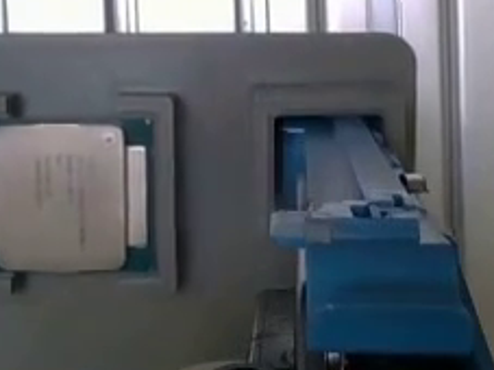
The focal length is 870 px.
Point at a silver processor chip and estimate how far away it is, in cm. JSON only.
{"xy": [57, 173], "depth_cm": 24.3}
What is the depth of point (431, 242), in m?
0.13
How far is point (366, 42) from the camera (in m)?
0.26
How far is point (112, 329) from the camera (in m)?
0.26
